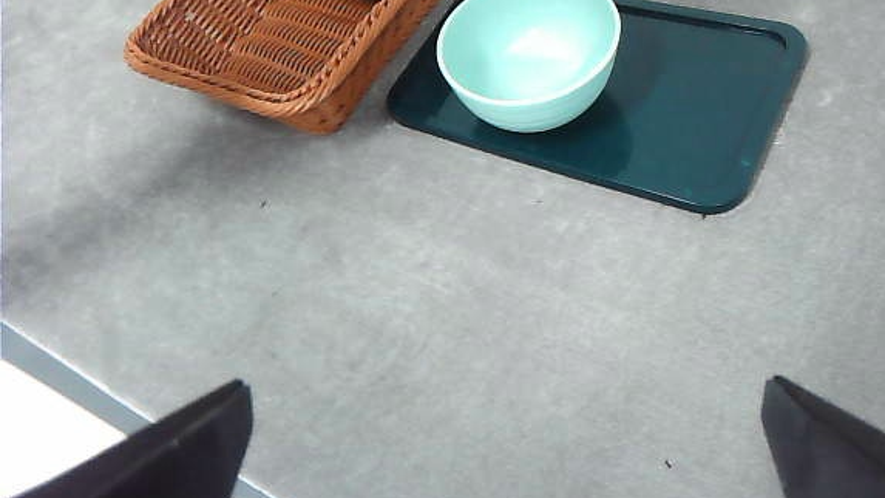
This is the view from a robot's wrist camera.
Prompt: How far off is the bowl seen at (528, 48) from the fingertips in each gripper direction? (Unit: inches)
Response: 1 in right; 1 in up; 16 in forward

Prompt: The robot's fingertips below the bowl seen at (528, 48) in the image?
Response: yes

